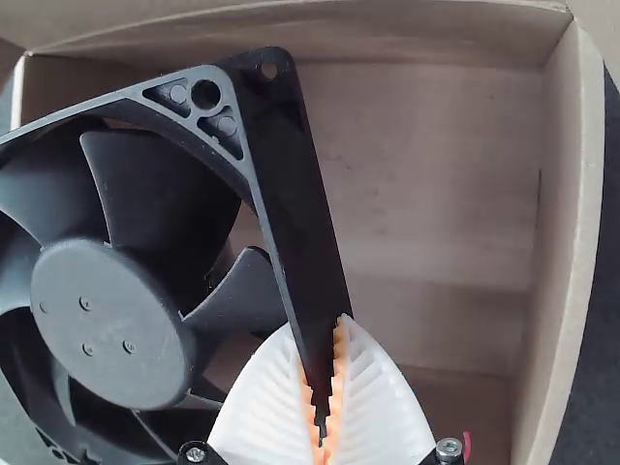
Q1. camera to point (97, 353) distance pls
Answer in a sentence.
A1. Along the camera's viewing axis, point (97, 353) is 14.1 centimeters out.

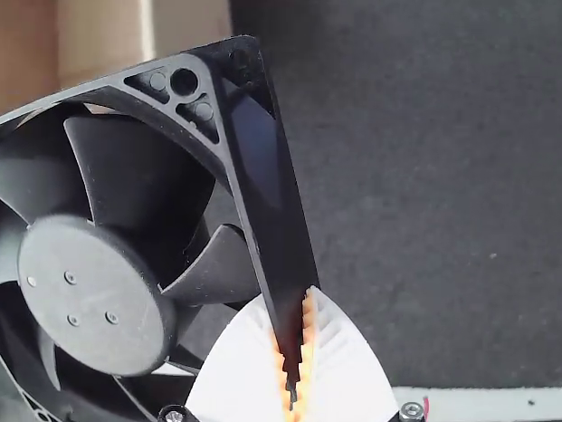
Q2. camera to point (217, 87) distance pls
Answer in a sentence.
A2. Along the camera's viewing axis, point (217, 87) is 10.2 centimeters out.

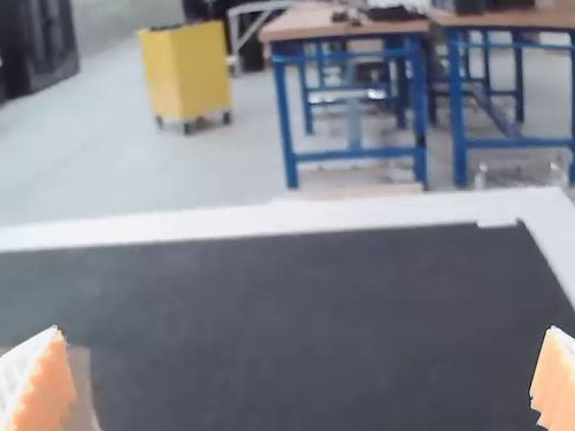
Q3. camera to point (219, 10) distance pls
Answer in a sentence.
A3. Along the camera's viewing axis, point (219, 10) is 730.0 centimeters out.

